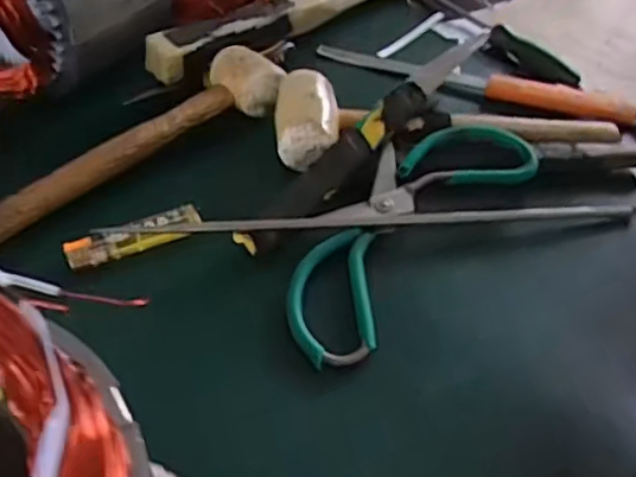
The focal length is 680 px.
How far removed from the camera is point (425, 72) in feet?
1.69

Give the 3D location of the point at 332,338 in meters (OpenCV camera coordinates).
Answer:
(0.009, 0.058, 0.393)

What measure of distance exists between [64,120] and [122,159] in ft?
0.32

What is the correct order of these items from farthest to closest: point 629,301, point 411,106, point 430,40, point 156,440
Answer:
point 430,40
point 411,106
point 629,301
point 156,440

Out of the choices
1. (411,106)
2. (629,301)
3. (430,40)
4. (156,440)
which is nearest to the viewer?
(156,440)

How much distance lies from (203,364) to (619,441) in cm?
23.6

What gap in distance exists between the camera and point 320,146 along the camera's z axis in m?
0.47

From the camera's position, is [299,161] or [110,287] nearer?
[110,287]

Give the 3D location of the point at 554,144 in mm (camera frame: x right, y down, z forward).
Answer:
(176, -70, 506)

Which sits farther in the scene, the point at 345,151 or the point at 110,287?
the point at 345,151

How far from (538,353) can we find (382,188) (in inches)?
5.80

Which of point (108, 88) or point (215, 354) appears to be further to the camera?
point (108, 88)

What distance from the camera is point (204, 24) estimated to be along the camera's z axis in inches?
21.01

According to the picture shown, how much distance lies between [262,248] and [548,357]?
19.2 cm

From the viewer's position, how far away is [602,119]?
54.6 cm

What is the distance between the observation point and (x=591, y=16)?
2.325 feet

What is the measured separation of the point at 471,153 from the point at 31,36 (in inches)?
12.51

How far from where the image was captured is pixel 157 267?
0.43 metres

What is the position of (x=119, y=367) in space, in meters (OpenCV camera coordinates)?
(-0.117, 0.076, 0.399)

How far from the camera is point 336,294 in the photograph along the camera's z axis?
41.2 cm

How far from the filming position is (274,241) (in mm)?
434

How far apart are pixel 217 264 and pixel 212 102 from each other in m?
0.14

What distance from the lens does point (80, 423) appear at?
174 mm
